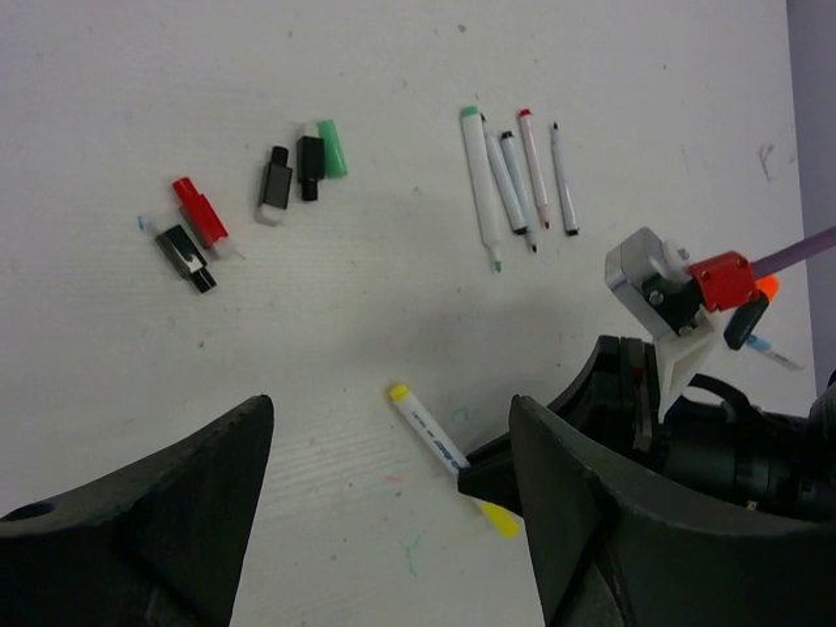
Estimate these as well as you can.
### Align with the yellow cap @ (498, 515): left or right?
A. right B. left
A

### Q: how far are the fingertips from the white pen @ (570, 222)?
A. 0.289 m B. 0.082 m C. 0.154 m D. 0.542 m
A

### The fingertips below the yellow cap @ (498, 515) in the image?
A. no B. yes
A

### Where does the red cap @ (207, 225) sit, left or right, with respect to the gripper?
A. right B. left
B

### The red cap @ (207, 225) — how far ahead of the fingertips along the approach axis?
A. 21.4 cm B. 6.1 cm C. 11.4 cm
C

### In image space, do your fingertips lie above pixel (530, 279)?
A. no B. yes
A

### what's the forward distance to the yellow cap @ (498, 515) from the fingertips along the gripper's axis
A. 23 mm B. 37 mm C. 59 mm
B

